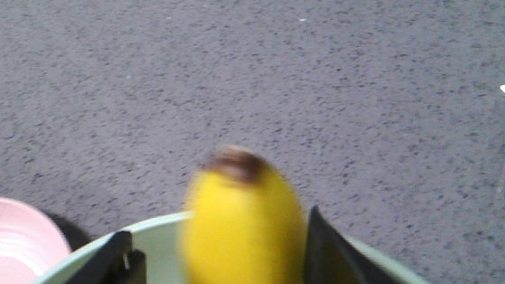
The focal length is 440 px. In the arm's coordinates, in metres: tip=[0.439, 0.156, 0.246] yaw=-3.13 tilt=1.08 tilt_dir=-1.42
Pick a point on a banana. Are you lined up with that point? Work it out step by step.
Banana: at (243, 241)
Spot straight below the gripper: (224, 260)
Gap right in the image ≈ 0.007 m
Gap up in the image ≈ 0.001 m
Image right, in the arm's axes = (cos(yaw), sin(yaw)) = (cos(-3.13), sin(-3.13)) = (-1.000, -0.012)
Image up, in the arm's axes = (-sin(yaw), cos(yaw)) = (0.012, -1.000)
Move = gap right × image right + gap up × image up = 0.007 × (-1.000, -0.012) + 0.001 × (0.012, -1.000) = (-0.007, -0.001) m
Goal = tip + move = (0.439, 0.156) + (-0.007, -0.001) = (0.432, 0.155) m
Distance to move = √((-0.007)² + (-0.001)²) = 0.007 m
Lined up (within 0.02 m)? 0.007 < 0.02, so yes
